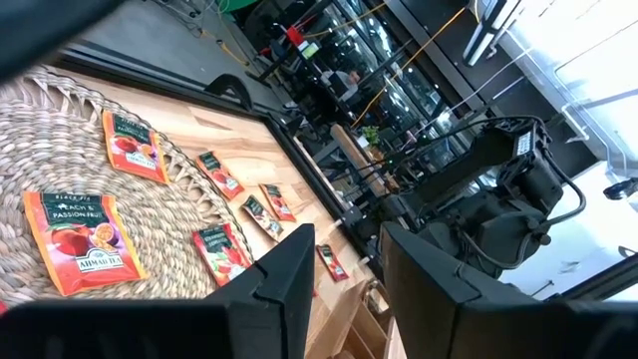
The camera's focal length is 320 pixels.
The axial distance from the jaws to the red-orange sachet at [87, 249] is 9 cm.
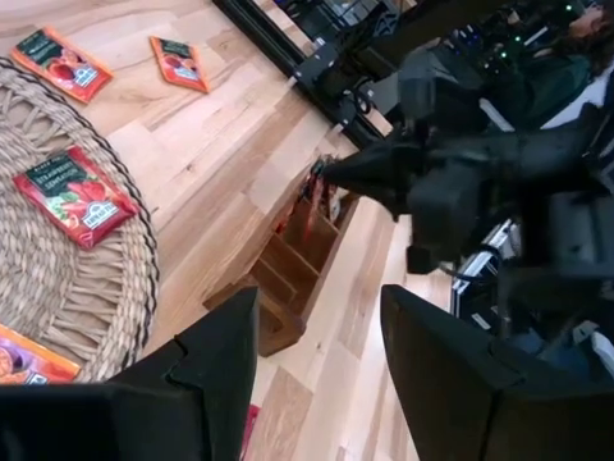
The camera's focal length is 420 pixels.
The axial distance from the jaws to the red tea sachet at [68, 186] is 22 cm.
